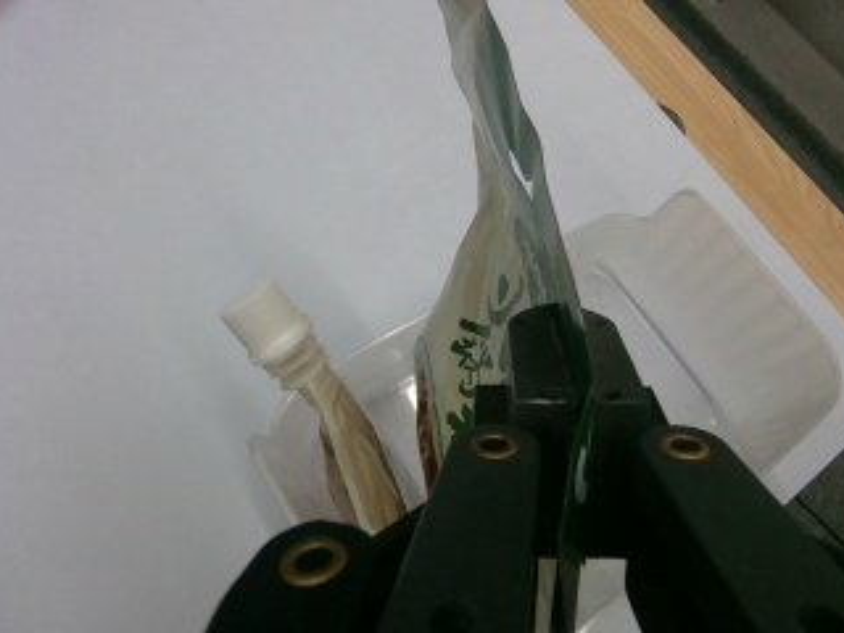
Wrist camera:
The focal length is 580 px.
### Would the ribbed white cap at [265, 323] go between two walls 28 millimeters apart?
Yes.

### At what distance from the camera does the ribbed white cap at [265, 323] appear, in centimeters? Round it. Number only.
15

